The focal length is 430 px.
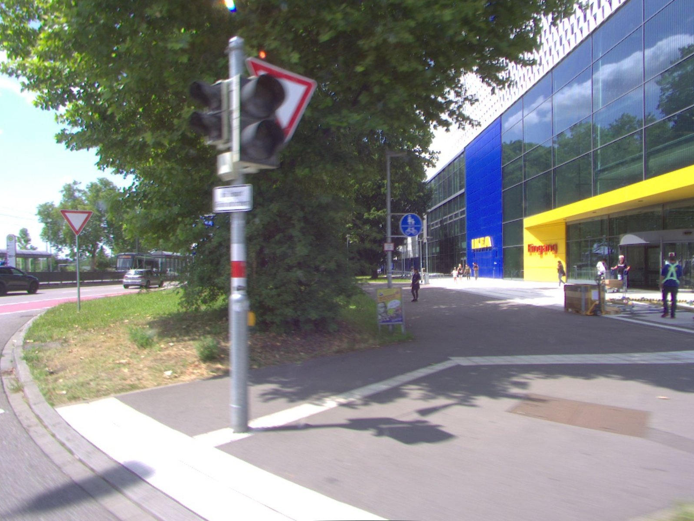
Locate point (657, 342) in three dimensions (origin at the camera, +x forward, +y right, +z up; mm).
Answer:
(8951, 6754, -1710)

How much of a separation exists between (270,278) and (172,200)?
10.3 feet

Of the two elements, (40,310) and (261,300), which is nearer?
(261,300)

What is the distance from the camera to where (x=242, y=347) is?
25.3 feet

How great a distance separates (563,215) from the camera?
91.6 ft

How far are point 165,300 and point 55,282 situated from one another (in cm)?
2311

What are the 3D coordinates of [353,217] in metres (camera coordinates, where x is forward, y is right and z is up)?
(9.08, 0.14, 0.87)

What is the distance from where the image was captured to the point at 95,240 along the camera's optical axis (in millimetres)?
78715

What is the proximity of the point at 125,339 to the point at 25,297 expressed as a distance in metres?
17.2

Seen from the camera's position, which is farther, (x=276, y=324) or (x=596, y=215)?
(x=596, y=215)

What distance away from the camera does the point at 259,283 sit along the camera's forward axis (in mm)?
8452

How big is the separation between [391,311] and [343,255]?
2.24m

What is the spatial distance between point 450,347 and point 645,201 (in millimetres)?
17716

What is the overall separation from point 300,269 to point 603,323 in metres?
9.10

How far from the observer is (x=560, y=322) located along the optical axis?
41.1 feet

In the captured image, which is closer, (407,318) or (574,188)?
(407,318)

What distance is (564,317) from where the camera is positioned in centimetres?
1362

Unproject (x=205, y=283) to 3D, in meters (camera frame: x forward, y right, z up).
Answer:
(8.98, -2.94, -0.46)

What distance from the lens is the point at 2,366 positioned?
686 centimetres

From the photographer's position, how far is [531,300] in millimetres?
19640

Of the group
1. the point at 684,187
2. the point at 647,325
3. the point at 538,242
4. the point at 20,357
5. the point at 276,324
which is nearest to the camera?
the point at 20,357

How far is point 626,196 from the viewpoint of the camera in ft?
68.0

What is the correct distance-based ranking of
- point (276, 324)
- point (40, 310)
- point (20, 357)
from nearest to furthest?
point (20, 357) < point (276, 324) < point (40, 310)
